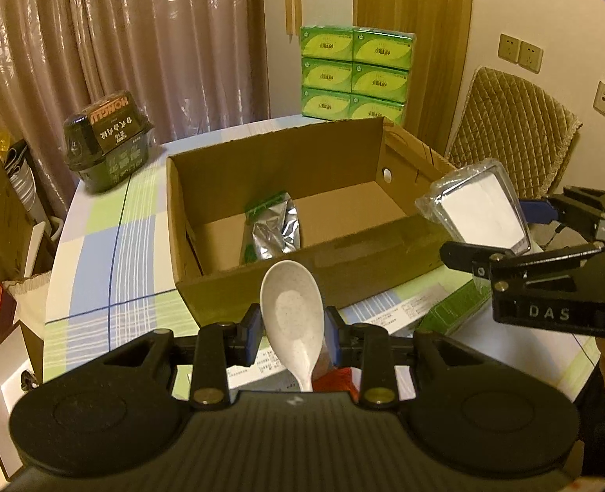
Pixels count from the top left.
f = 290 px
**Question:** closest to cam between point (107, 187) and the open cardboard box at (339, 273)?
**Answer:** open cardboard box at (339, 273)

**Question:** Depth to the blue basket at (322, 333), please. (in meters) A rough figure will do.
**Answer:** no blue basket in this image

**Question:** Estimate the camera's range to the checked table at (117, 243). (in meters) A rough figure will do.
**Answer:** 0.41

